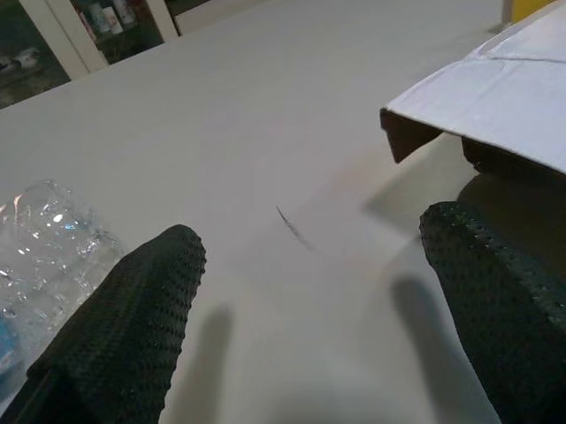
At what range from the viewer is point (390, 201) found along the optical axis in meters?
0.167

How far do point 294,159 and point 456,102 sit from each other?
4.05 inches

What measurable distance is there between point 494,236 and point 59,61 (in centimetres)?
122.7

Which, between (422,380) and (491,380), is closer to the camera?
(491,380)

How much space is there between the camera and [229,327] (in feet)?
0.455

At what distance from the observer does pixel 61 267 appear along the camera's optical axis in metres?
0.154

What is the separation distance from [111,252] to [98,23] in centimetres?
116.2

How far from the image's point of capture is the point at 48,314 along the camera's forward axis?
0.486ft

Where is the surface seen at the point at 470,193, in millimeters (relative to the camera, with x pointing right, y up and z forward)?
(81, 9, 158)

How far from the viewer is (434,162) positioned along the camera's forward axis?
0.178m

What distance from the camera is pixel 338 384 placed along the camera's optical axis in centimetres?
11.2

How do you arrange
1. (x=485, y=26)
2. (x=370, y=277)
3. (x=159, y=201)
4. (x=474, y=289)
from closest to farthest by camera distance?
(x=474, y=289) < (x=370, y=277) < (x=159, y=201) < (x=485, y=26)

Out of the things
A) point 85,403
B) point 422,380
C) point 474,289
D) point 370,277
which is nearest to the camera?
point 85,403

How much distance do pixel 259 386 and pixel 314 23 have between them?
398 millimetres

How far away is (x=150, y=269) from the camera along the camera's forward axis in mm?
73

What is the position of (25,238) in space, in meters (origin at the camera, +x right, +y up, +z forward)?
(-0.109, -0.011, 0.150)

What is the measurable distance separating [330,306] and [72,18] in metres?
1.187

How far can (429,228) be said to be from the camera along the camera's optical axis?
3.75 inches

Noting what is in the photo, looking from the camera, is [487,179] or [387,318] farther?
[487,179]

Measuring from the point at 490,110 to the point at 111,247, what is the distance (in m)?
0.168

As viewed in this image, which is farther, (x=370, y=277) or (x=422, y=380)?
(x=370, y=277)

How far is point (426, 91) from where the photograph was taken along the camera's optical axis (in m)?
0.132

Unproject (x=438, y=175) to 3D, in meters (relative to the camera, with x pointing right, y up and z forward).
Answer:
(0.072, 0.018, 0.171)
